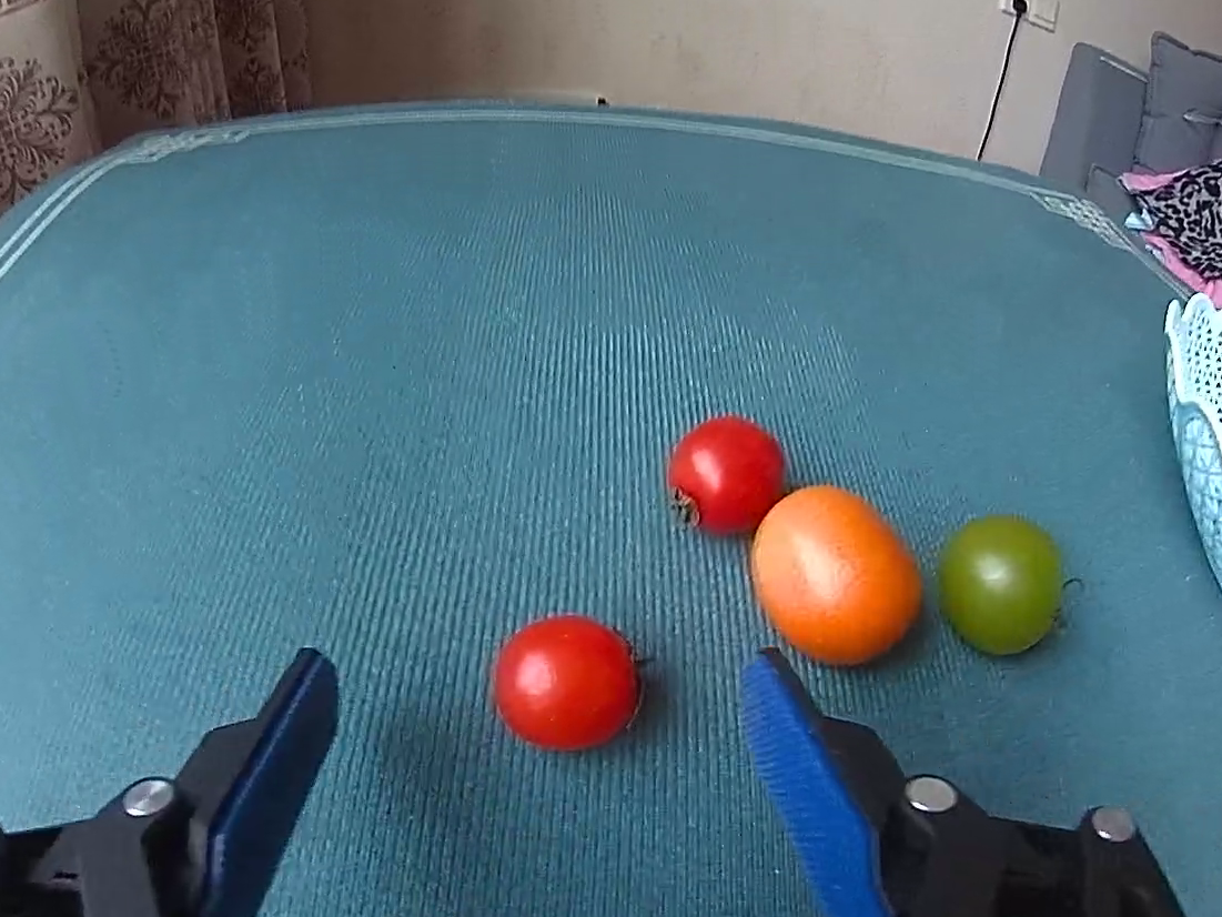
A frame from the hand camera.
If only the left half of the picture were blacked out, would the orange fruit seen at (834, 574) be mostly blacked out too?
(A) no
(B) yes
(A) no
Would the orange fruit seen at (834, 574) appear on the left or right if this photo were shown unmirrored?
(A) left
(B) right
(B) right
A person stands in front of the camera, facing it. Which of their hands, right or left, is nearer to the green tomato seen at (1000, 582)?
(A) left
(B) right
(A) left
If the photo were cut vertically halfway between the red tomato seen at (567, 682) and the green tomato seen at (1000, 582), would the red tomato seen at (567, 682) be on the right or left piece?
(A) left
(B) right
(A) left
